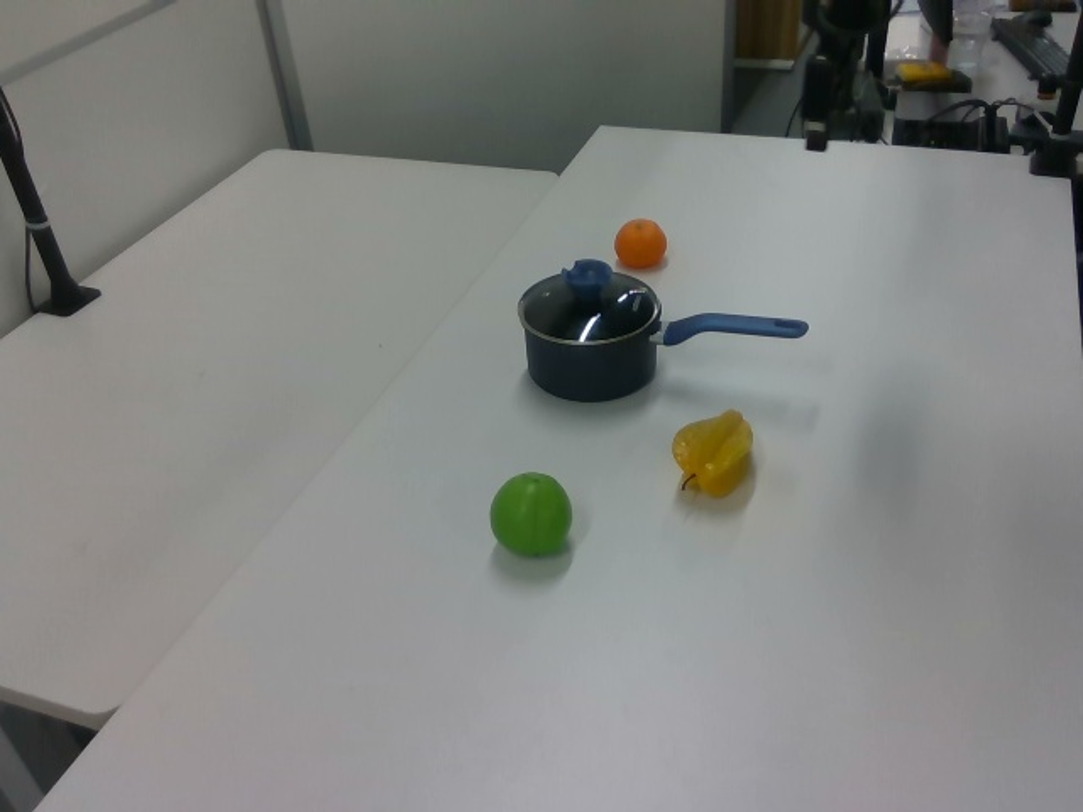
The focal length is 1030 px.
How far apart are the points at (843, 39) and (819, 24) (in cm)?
2.9
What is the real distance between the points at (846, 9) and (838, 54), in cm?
4.3
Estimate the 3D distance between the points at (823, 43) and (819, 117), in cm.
6.8
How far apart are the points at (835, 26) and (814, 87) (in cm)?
5.7
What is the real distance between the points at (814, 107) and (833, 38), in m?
0.064
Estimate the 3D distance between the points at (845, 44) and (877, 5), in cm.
4.5
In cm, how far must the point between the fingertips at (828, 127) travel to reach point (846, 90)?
4.9
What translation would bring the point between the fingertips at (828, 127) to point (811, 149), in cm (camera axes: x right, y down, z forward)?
-2.5, 3.0, -3.0
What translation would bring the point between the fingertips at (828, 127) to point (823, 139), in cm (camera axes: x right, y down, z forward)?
-1.7, 2.4, -4.5
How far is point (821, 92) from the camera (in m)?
0.968
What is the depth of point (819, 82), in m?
0.971
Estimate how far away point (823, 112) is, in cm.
97.8
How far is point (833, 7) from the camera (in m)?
0.947
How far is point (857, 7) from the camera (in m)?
0.944
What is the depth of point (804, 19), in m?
0.978
